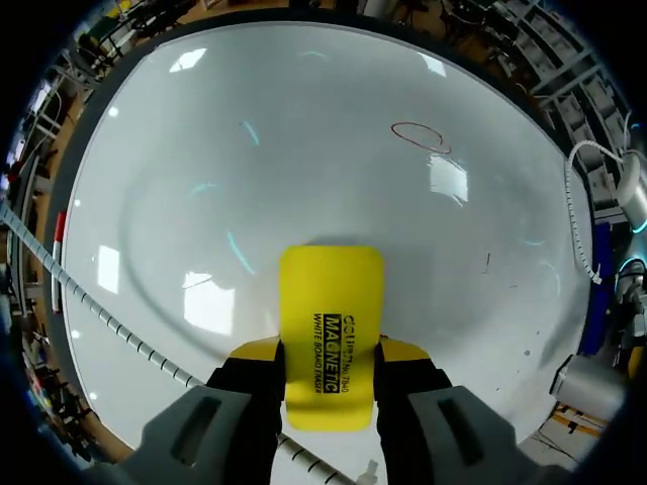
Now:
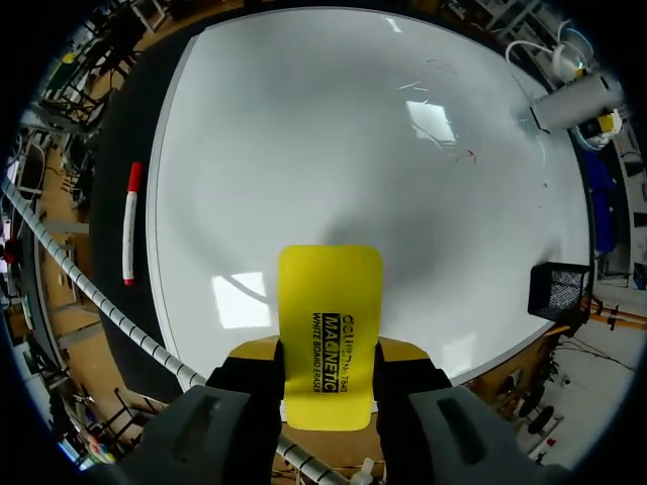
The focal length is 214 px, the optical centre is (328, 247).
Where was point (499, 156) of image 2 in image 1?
[456, 335]
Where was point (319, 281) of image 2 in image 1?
moved
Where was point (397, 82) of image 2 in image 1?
[291, 176]
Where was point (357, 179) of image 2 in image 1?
[170, 342]
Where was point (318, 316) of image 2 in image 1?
moved
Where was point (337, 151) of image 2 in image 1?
[156, 299]
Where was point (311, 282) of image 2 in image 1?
moved
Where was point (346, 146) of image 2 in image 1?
[165, 295]
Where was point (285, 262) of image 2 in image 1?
moved
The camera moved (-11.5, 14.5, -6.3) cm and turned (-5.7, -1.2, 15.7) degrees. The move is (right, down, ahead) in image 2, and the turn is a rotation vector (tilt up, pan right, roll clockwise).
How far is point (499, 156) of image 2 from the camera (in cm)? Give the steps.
Same point in image 1: (456, 335)
Lens distortion: too large to triangulate
Estimated depth ~ 19.4 cm
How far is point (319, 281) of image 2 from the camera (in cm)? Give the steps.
Same point in image 1: it moved, so can't triangulate
Estimated depth ~ 9.0 cm
